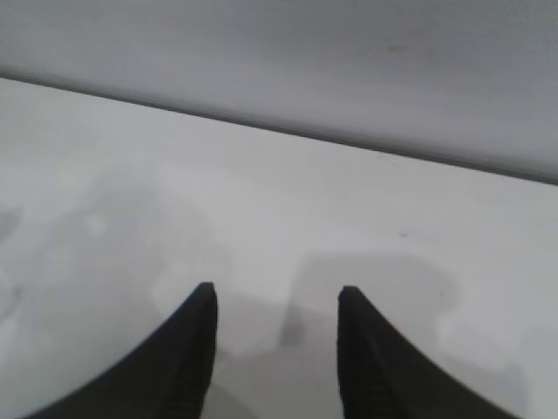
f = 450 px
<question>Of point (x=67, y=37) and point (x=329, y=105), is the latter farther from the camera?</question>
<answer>no</answer>
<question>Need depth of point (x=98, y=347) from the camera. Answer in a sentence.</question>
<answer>Point (x=98, y=347) is at a depth of 29.8 centimeters.</answer>
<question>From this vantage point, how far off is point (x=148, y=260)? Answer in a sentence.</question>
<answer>The z-distance from the camera to point (x=148, y=260) is 32.1 centimeters.</answer>
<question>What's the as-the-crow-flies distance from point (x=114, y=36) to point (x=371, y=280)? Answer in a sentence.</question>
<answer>Taking depth into account, point (x=114, y=36) and point (x=371, y=280) are 27.8 centimeters apart.</answer>
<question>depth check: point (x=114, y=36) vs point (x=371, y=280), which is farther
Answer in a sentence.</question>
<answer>Ranking point (x=114, y=36) and point (x=371, y=280) by depth, the farther comes out as point (x=114, y=36).</answer>
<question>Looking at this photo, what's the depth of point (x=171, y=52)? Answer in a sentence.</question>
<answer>Seen from the camera, point (x=171, y=52) lies at a depth of 35.5 centimeters.</answer>
